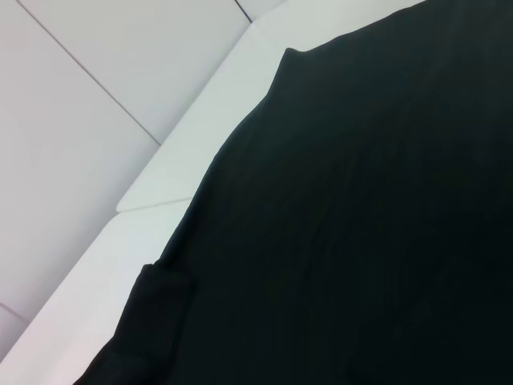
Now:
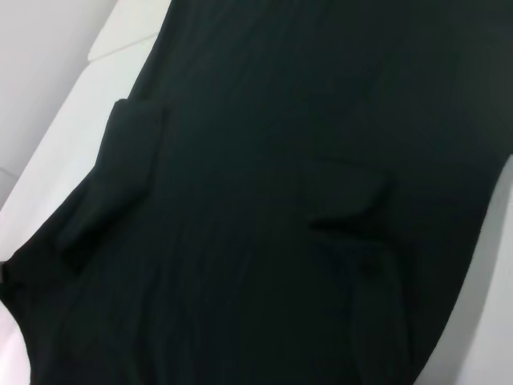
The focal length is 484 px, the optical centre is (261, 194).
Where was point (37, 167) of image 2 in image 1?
[50, 316]
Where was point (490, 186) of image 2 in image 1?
out of view
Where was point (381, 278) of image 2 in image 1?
out of view
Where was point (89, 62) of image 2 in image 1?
[117, 212]
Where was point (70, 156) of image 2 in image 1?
[87, 311]
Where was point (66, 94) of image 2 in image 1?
[91, 239]
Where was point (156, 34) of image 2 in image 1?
[188, 197]
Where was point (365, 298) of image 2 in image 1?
out of view
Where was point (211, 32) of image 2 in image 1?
[243, 207]
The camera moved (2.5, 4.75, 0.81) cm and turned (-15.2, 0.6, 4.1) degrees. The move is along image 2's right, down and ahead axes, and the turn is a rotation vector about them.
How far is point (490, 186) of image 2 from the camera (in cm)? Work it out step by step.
In image 1: out of view, so can't triangulate
Depth by eye ≈ 23.4 cm
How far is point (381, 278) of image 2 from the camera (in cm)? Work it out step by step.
In image 1: out of view, so can't triangulate
Depth by eye ≈ 24.5 cm
